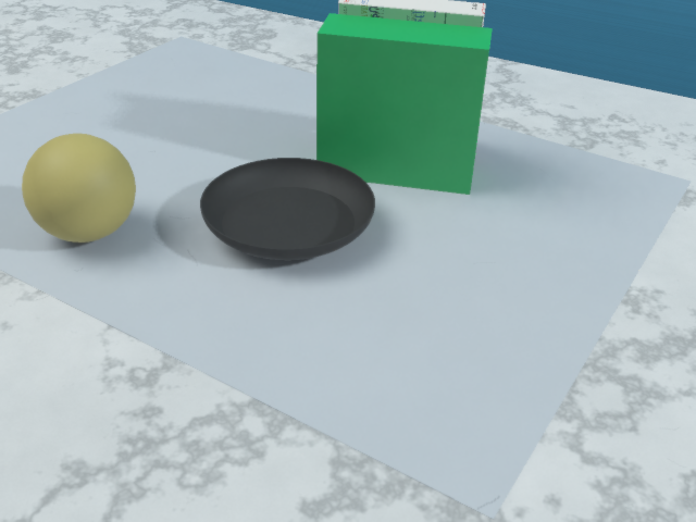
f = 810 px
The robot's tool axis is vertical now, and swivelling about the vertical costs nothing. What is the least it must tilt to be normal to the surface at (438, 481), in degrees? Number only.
0
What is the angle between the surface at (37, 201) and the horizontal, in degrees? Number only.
78
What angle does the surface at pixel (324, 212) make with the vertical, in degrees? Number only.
90
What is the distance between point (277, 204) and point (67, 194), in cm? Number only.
14
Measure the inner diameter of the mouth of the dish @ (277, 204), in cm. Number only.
11
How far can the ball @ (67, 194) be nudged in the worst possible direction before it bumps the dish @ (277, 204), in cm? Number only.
4
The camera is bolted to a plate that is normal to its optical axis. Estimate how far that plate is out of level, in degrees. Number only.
54
